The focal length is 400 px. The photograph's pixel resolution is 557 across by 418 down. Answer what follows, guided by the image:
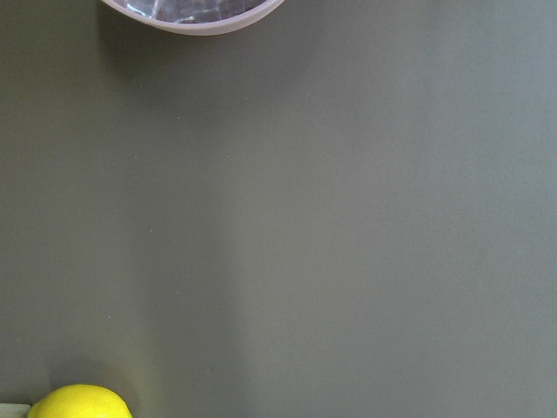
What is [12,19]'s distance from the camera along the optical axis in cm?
35.7

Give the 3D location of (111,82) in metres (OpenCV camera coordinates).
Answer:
(-0.151, -0.113, 0.362)

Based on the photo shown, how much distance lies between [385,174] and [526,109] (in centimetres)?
13.9

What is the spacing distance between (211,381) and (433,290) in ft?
0.76

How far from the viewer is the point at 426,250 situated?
378 mm

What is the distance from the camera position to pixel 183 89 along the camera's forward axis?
1.190ft

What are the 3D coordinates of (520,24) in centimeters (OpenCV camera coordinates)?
(21.3, -16.2, 35.5)

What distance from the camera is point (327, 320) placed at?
1.267 feet

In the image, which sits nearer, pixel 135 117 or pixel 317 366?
pixel 135 117

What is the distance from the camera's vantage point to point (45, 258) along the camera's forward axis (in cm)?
38.0

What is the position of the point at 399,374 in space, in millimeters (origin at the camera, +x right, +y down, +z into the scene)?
(117, 163, 392)

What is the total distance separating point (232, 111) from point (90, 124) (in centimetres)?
13.1

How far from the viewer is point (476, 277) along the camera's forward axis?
0.38 meters

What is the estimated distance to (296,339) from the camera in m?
0.39

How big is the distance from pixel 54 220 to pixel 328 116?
272mm

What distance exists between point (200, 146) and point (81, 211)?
12.7 cm

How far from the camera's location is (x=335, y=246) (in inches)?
14.89

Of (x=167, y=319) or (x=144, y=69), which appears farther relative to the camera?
(x=167, y=319)

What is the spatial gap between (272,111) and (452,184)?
17.9cm

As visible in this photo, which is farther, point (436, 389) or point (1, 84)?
point (436, 389)

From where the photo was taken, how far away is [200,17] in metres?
0.35
